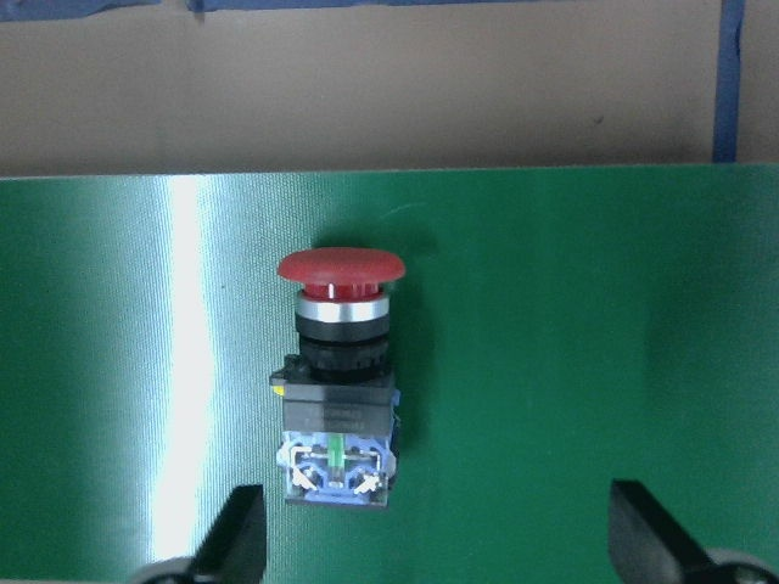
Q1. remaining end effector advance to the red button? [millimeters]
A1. 19 millimetres

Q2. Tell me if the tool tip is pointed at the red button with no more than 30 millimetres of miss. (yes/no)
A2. no

